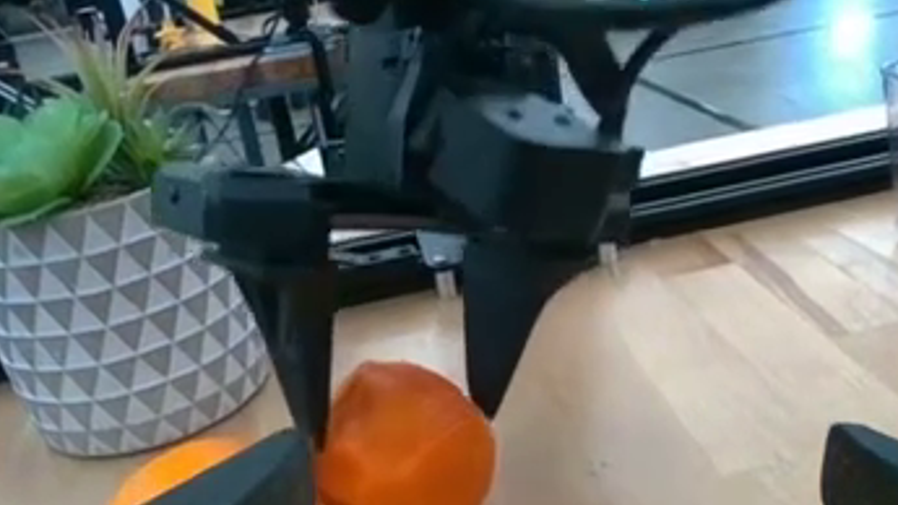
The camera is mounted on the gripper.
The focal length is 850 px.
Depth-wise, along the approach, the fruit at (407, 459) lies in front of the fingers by 16.9 centimetres.
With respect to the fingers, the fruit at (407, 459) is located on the left.
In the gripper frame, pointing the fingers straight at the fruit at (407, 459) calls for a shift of 4.5 centimetres to the left and 9.8 centimetres down.
